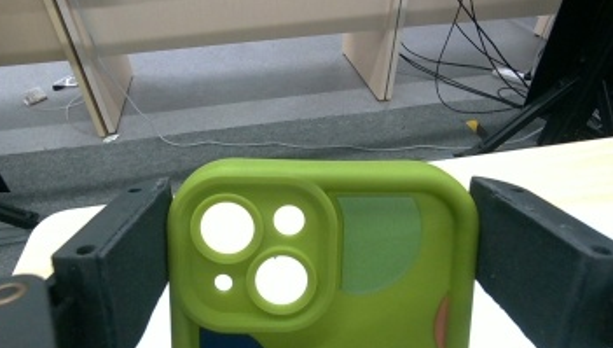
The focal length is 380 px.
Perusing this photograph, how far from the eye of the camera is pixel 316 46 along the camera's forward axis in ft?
7.116

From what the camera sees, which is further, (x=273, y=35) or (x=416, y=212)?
(x=273, y=35)

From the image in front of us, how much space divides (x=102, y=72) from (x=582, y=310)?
1.670 metres

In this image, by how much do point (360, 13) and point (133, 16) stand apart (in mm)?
826

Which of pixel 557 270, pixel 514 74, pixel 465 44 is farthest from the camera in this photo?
pixel 465 44

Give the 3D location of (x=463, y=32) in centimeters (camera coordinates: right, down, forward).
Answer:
(83.9, -75.8, 205.6)

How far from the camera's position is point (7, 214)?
1.044 m

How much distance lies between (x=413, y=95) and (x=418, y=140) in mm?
343

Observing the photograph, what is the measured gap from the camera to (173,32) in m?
1.351

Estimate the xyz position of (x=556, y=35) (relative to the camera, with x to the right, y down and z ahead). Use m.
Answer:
(0.736, -0.408, 1.144)

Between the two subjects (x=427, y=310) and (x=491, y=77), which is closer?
(x=427, y=310)

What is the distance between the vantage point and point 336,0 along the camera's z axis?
139.6cm

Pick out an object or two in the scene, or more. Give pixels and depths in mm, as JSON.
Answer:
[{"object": "lime-green phone case", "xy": [329, 294], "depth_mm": 81}]

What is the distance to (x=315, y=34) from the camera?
1.471 meters

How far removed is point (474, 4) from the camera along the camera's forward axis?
148.5 centimetres

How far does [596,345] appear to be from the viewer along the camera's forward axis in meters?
0.066

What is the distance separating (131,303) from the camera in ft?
0.227

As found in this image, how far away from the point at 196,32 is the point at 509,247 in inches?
57.80
